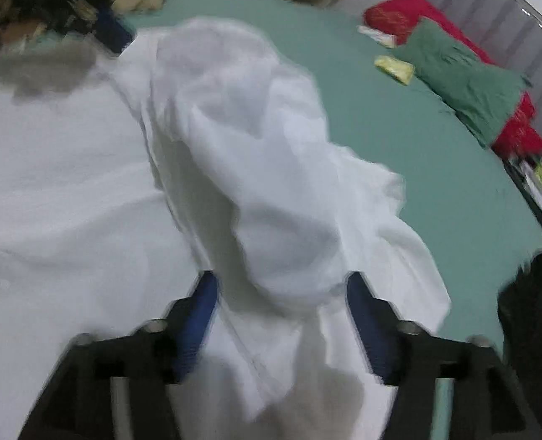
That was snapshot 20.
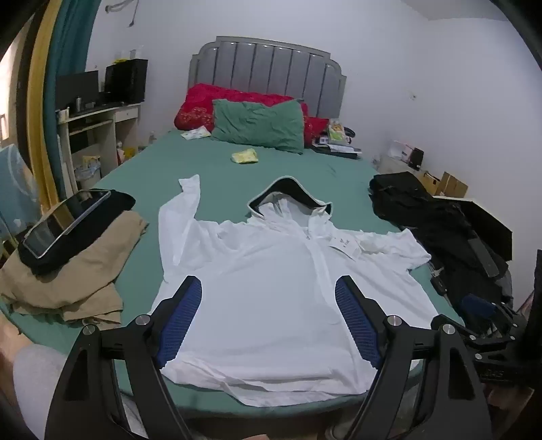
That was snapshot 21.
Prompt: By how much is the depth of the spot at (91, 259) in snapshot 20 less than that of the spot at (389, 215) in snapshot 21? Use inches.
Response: 21.5 inches.

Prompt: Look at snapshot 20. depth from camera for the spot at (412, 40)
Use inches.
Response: 33.2 inches.

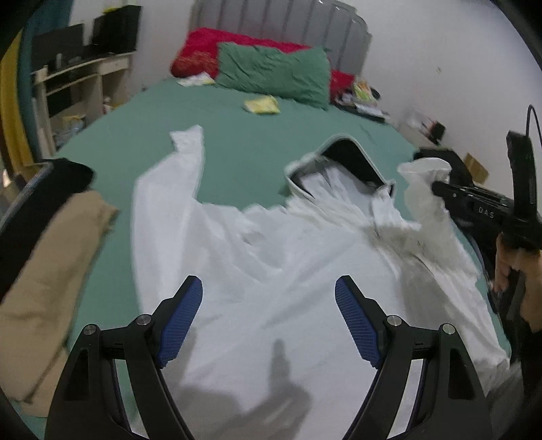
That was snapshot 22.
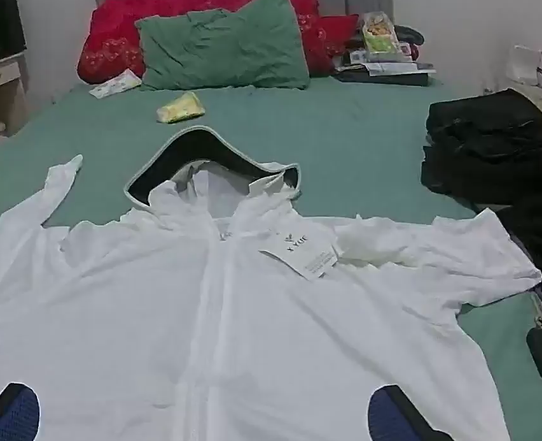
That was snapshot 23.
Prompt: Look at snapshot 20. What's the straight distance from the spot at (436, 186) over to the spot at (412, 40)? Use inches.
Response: 40.9 inches.

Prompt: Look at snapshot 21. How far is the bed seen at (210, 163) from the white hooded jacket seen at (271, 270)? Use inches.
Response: 25.3 inches.

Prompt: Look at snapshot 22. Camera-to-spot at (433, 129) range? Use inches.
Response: 57.7 inches.

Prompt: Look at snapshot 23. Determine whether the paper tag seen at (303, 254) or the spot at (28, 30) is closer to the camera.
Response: The paper tag seen at (303, 254).

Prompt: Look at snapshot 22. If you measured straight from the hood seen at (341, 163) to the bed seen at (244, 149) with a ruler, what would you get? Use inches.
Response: 8.1 inches.

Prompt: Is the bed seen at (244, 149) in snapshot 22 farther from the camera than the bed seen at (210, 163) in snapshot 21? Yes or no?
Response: No.

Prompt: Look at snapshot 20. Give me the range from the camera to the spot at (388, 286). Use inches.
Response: 6.7 inches.

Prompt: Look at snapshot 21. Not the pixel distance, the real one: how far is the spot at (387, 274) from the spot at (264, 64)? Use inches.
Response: 72.6 inches.

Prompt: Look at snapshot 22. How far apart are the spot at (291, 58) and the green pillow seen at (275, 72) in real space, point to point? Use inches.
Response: 4.8 inches.

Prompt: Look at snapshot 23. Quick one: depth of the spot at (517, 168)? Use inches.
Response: 18.7 inches.

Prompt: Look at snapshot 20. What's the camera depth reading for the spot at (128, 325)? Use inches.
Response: 4.3 inches.

